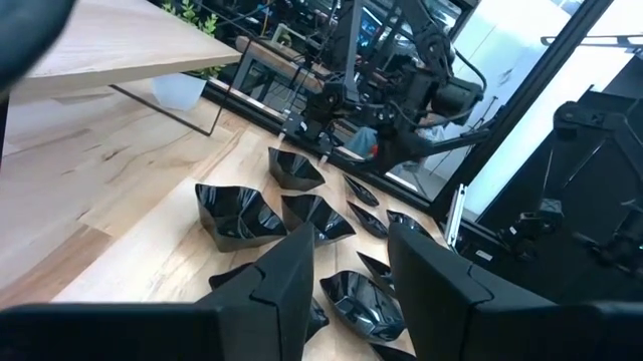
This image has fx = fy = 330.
Report the depth value at the point at (386, 83). Answer in cm. A rough figure will do. Use a full sentence.
Answer:
The camera is separated from the point at (386, 83) by 60 cm.
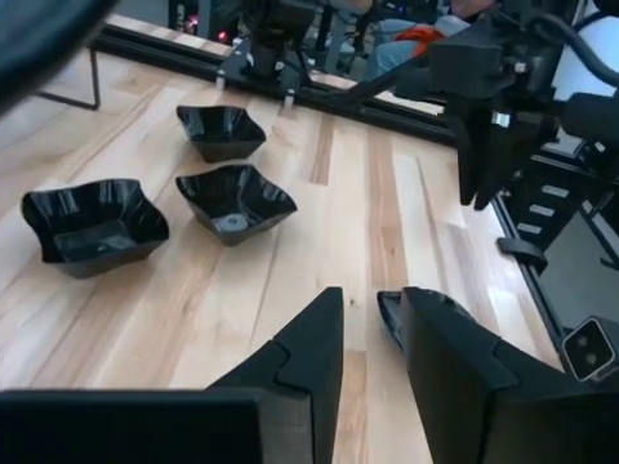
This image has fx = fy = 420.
Report the depth value at the point at (348, 168). Answer in cm. A rough figure will do. Use a full sentence.
Answer:
The camera is separated from the point at (348, 168) by 55 cm.
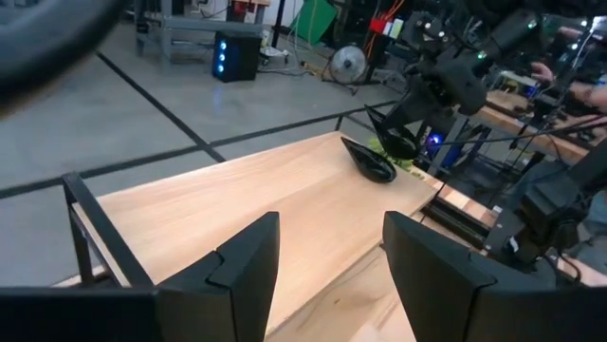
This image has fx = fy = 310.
Report the depth value at the point at (233, 264). Answer in cm. A rough figure will do. Use a full sentence.
Answer:
The camera is separated from the point at (233, 264) by 7 cm.
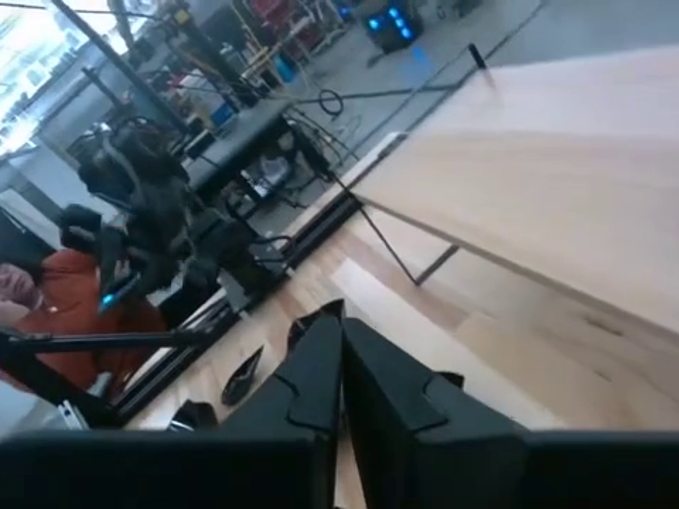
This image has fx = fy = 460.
Report the depth value at the point at (627, 31). Answer in cm. A rough figure will do. Use a full sentence.
Answer:
The camera is separated from the point at (627, 31) by 252 cm.
